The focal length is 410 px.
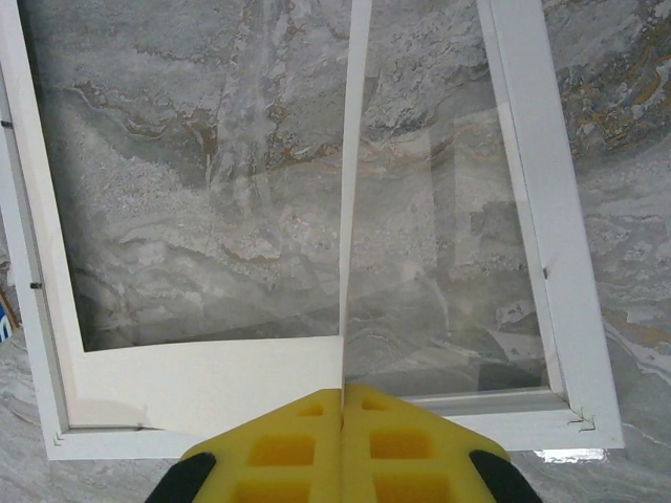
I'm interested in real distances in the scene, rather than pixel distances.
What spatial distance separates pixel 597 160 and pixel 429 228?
82 mm

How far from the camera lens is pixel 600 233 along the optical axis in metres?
0.189

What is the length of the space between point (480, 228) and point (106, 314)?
25.4cm

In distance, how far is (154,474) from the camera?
0.921 feet

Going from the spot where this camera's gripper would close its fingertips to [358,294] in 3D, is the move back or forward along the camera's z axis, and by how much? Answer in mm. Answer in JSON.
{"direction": "forward", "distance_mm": 134}

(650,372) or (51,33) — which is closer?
(650,372)

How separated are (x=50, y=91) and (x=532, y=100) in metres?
0.316

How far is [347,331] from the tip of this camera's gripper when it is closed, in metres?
0.137

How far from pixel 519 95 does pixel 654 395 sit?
0.150 meters

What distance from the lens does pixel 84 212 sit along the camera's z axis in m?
0.287

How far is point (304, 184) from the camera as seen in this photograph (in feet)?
0.767

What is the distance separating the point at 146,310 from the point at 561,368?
0.810 feet

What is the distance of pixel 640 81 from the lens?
181mm

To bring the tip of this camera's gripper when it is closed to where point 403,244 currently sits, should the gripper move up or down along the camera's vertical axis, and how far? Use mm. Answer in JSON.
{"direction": "up", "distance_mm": 39}

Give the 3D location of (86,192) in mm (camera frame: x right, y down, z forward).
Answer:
(-176, -42, 286)

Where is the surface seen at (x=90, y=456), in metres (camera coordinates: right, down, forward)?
(-0.165, 0.137, 0.271)

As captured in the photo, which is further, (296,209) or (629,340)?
(296,209)

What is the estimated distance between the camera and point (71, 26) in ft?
0.924

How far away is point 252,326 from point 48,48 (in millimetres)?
248

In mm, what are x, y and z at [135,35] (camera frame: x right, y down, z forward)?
(-132, -142, 265)

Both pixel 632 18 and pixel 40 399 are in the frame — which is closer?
pixel 632 18

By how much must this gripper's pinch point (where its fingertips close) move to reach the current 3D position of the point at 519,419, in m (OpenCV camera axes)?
(0.081, 0.040, 0.090)

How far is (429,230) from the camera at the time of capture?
0.213 meters

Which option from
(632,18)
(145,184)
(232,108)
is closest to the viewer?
(632,18)

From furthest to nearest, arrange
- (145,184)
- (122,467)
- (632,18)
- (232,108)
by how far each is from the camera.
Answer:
1. (122,467)
2. (145,184)
3. (232,108)
4. (632,18)

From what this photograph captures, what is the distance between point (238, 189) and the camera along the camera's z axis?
0.248 meters

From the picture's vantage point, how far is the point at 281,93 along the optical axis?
0.235m
